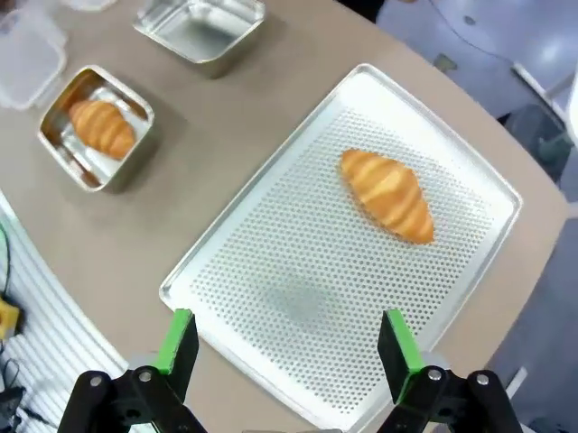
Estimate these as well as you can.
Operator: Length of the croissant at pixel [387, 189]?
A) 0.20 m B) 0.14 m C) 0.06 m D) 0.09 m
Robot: B)
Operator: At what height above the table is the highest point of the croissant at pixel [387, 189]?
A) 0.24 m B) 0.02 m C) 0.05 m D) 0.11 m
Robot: C)
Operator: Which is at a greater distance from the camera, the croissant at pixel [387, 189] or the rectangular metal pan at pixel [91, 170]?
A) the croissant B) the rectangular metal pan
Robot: B)
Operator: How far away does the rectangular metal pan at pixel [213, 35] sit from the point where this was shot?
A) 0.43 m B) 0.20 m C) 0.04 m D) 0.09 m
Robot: A)
